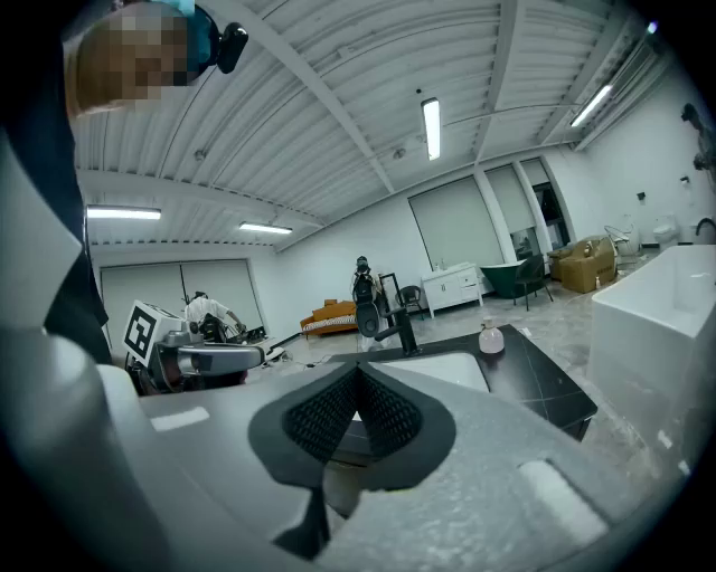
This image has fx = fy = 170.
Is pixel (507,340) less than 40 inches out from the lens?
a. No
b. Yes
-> b
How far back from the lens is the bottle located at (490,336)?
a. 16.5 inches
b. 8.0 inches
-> a
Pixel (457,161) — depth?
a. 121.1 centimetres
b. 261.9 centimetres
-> b
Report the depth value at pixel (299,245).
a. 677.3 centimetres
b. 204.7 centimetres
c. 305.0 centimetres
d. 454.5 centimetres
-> d
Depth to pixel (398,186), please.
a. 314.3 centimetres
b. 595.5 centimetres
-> a
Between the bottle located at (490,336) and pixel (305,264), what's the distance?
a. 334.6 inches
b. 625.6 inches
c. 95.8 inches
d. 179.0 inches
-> d
